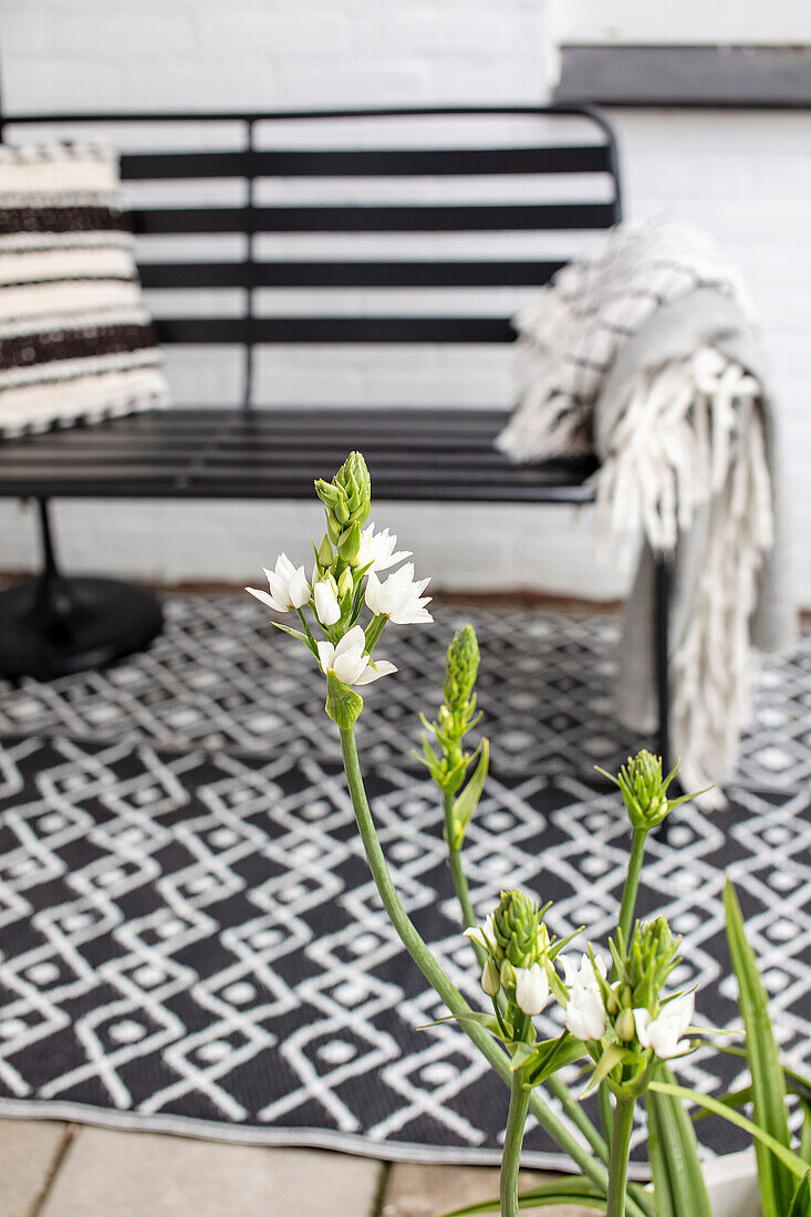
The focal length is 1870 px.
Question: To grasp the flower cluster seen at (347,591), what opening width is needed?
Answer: I'd put it at 8.2 centimetres.

